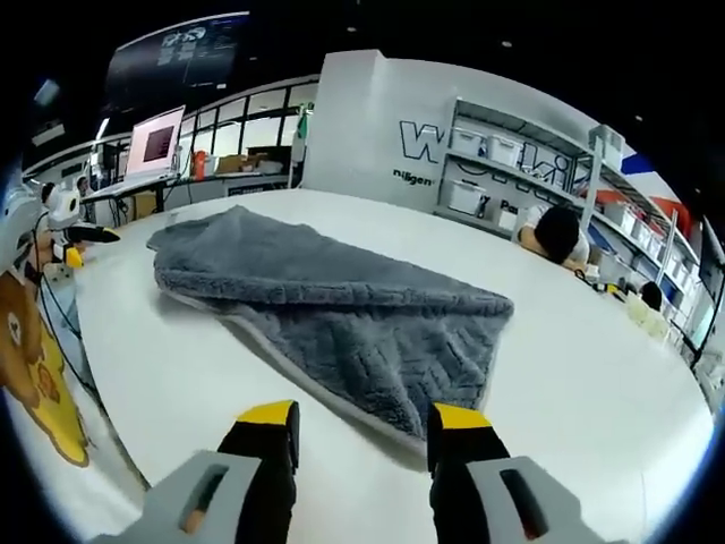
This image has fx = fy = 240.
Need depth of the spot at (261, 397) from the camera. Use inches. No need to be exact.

6 inches

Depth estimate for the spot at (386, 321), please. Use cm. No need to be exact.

24 centimeters

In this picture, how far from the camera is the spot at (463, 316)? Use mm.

267 millimeters

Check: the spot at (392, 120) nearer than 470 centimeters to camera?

yes

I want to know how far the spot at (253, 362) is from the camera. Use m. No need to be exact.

0.17 meters

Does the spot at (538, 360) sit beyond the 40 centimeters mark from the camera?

no

